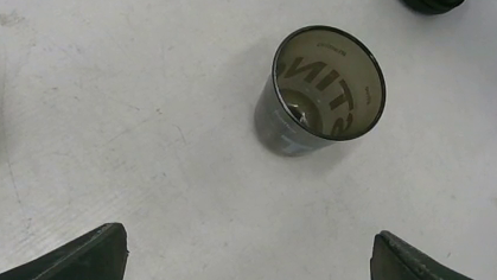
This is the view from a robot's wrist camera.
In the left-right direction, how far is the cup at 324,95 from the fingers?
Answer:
5.5 centimetres right, roughly.
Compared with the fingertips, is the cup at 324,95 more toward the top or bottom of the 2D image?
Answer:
The cup at 324,95 is closer to the top edge than the fingertips.
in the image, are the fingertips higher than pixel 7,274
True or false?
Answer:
True.
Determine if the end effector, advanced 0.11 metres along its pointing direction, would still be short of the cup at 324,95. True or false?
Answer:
true
